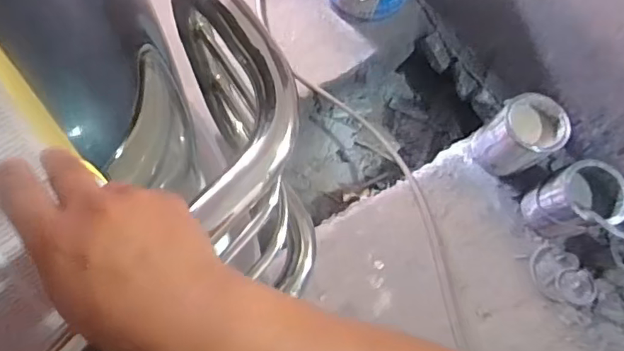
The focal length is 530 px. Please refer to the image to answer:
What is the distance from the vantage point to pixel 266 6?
5.834 feet

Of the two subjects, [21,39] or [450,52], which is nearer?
[21,39]

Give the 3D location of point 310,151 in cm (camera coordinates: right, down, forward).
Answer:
(-1.2, -8.4, 181.4)

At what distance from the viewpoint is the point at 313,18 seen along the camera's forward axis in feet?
5.80

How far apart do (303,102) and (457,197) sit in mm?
545

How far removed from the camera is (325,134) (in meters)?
1.84

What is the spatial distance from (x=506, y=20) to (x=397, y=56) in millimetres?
420

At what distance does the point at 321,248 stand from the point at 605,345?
0.80 metres

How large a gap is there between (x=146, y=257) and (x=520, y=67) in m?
1.65

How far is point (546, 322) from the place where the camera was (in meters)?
1.53

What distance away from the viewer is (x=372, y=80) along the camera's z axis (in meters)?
1.84

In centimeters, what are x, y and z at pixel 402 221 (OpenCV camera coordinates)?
(24.4, 12.4, 153.1)

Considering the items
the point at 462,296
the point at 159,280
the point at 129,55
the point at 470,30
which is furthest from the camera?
the point at 470,30

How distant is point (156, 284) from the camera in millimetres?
244

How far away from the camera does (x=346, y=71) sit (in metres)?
1.77

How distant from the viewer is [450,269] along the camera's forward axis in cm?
153.0

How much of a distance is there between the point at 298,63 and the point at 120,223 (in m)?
1.43

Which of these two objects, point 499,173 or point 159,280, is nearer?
point 159,280

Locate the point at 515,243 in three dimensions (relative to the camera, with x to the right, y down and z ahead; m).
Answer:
(0.564, 0.188, 1.611)

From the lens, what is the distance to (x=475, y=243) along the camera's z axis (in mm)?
1560

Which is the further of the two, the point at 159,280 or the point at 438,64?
the point at 438,64

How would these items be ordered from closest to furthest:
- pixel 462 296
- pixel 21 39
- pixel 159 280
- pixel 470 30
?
pixel 159 280 < pixel 21 39 < pixel 462 296 < pixel 470 30

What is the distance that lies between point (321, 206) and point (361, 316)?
419 millimetres
